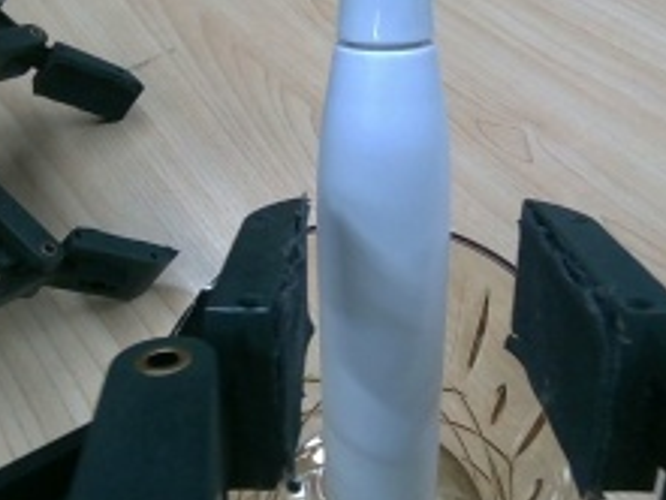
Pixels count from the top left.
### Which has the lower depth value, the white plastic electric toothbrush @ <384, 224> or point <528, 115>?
That's the white plastic electric toothbrush @ <384, 224>.

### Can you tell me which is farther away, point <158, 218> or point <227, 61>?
Point <227, 61>, it's more distant.

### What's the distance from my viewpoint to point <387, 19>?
Somewhere near 8.1 cm.

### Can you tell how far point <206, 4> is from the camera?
About 34.3 cm.

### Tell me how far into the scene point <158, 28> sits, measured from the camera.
About 33.5 cm.

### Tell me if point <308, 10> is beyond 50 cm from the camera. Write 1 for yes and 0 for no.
0

